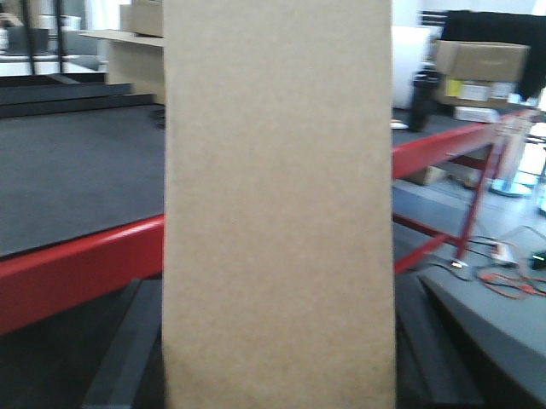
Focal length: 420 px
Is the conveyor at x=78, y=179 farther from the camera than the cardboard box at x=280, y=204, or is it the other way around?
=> the conveyor
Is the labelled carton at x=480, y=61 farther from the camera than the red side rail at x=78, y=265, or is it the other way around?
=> the labelled carton
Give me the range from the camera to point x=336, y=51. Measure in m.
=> 0.088 m
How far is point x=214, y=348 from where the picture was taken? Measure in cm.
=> 8.7 cm
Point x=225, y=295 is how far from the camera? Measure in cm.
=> 8.7 cm
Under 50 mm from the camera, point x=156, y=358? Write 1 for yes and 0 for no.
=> 0
